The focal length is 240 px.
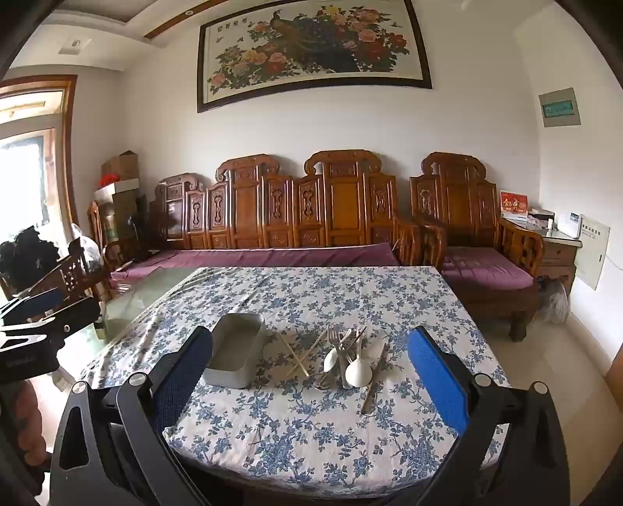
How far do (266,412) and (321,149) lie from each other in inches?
62.36

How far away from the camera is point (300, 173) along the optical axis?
1624 mm

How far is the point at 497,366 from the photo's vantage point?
14.97 inches

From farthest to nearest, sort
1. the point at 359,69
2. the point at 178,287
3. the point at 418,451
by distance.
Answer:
1. the point at 359,69
2. the point at 178,287
3. the point at 418,451

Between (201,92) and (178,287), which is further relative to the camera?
(201,92)

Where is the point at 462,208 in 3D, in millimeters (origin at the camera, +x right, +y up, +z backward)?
(1050, 372, -1386)

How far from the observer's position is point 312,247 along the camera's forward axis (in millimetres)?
1630

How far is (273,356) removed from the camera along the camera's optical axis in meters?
0.53

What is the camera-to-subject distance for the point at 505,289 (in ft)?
2.93

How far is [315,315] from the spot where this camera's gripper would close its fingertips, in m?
0.56

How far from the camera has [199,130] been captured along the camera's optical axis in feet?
5.27

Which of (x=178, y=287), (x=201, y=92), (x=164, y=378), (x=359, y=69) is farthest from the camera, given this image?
(x=201, y=92)

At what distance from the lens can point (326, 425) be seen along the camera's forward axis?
0.34 m

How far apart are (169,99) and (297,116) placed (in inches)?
50.31

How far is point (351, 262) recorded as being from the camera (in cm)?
130.3

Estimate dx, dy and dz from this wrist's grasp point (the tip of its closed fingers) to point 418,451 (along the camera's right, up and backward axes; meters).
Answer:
(0.172, -0.265, -0.135)

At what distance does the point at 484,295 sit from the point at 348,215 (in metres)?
0.98

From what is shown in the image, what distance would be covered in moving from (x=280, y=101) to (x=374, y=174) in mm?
865

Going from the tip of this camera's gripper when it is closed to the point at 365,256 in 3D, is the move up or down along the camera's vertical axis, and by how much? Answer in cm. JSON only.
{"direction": "up", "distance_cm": 7.1}

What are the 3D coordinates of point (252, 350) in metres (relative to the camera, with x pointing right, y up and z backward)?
(-0.124, -0.187, -0.478)

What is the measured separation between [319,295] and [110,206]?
6.628ft

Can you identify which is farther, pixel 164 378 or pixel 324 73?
pixel 324 73

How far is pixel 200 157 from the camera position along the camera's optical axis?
5.538ft

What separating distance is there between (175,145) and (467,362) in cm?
234.9

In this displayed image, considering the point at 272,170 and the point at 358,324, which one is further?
the point at 272,170

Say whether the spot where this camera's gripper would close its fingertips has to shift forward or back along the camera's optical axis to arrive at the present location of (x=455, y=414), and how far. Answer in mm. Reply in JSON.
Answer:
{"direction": "back", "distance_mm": 70}

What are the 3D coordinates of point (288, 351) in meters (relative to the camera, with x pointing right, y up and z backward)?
(-0.050, -0.210, -0.538)
